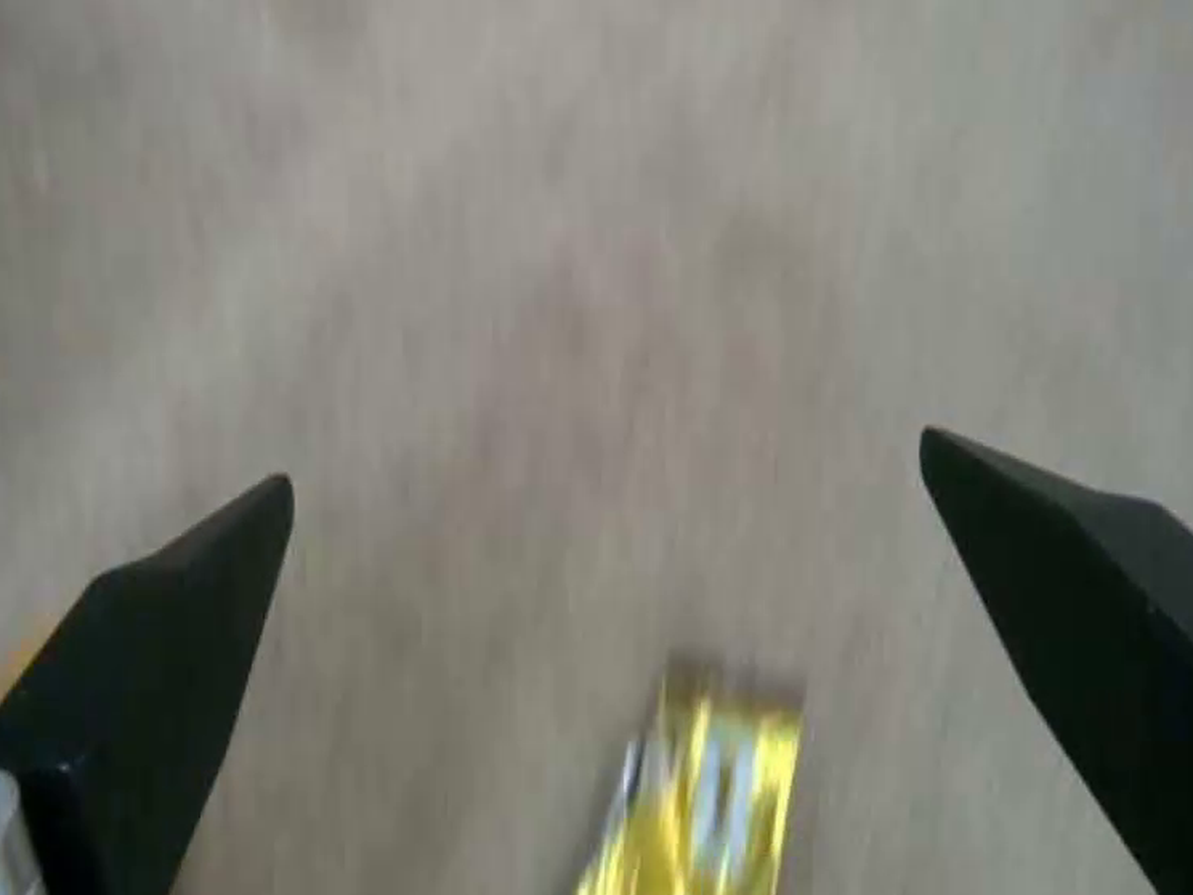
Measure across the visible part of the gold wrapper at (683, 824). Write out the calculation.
Real span ~ 6.4 cm
Edges: (607, 812), (784, 841)
Apparent span = sqrt((784 - 607)**2 + (841 - 812)**2) = 179 px
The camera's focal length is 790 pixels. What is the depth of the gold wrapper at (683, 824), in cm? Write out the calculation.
Distance = focal length * real span / apparent span = 790 * 6.4 / 179 = 28.2 cm
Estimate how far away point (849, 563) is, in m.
0.353
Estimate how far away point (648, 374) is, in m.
0.378
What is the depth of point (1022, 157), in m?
0.487
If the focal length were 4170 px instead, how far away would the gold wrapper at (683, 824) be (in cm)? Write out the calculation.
Distance = focal length * real span / apparent span = 4170 * 6.4 / 179 = 149.1 cm
